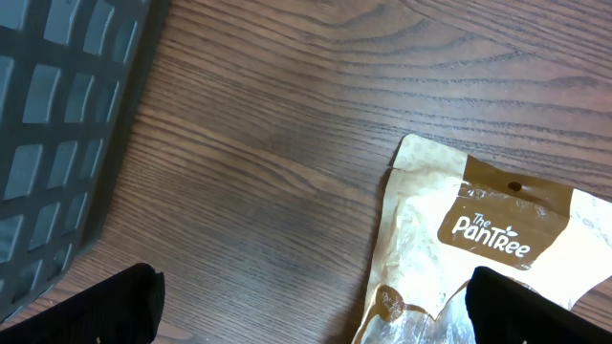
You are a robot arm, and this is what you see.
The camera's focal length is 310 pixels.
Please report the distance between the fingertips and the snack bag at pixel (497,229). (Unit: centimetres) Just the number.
16.4
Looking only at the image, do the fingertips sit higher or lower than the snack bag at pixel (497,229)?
lower
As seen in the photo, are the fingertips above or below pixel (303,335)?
above
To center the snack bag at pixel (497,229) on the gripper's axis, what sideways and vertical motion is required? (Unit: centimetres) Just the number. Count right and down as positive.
(12.5, 5.0)
